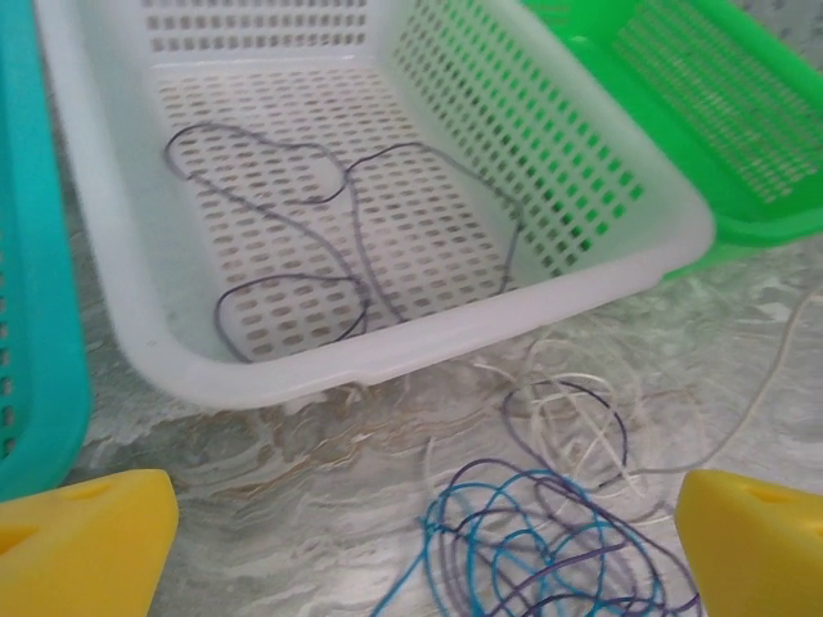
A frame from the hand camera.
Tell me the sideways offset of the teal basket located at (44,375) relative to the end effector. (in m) left 0.101 meters
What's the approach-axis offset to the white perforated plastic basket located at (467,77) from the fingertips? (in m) about 0.323 meters
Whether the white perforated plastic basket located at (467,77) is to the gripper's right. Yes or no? yes
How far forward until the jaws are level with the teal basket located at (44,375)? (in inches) about 1.6 inches
